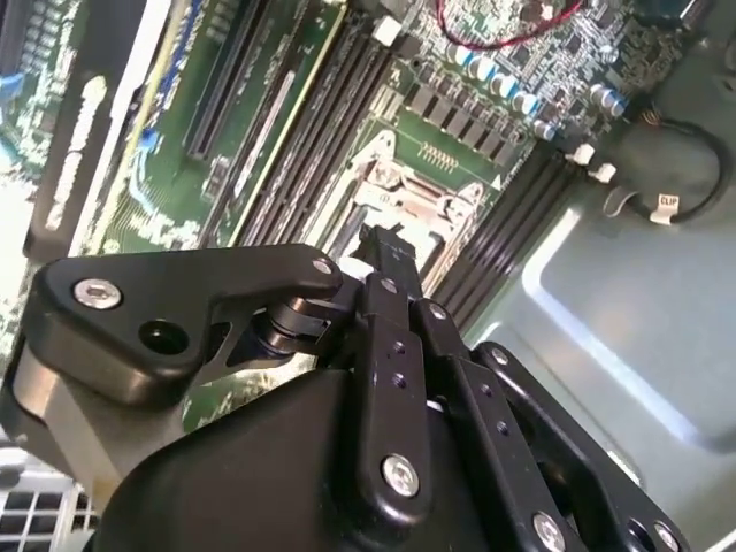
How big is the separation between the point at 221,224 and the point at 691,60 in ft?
0.770

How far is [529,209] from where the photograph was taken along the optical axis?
23.7 centimetres

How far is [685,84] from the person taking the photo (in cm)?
21.6

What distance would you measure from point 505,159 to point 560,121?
35mm

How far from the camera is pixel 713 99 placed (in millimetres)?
203

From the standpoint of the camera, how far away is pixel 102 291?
2.68 inches

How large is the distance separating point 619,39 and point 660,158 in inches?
2.32

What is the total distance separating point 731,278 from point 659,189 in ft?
0.175

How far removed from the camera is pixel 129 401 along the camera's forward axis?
64 mm

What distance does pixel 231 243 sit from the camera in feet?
0.638

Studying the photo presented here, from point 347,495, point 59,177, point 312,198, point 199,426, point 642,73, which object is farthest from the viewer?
point 199,426

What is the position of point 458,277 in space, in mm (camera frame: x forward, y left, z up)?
(248, -50, -1)

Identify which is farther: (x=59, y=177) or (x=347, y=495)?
(x=59, y=177)

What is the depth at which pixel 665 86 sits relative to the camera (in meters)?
0.223

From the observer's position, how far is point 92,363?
0.205 ft

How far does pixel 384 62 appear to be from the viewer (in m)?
0.173

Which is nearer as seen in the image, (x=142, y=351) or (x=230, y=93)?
(x=142, y=351)

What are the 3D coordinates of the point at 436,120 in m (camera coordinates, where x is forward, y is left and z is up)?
(0.190, -0.029, 0.065)

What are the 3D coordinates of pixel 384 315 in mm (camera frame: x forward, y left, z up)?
(104, -4, -9)

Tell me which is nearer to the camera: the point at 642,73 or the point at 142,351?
the point at 142,351

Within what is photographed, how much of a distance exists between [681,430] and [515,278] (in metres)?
0.111

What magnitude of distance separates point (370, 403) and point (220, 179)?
13.6cm

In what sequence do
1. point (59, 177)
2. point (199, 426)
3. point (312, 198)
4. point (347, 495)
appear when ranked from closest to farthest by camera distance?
point (347, 495)
point (59, 177)
point (312, 198)
point (199, 426)
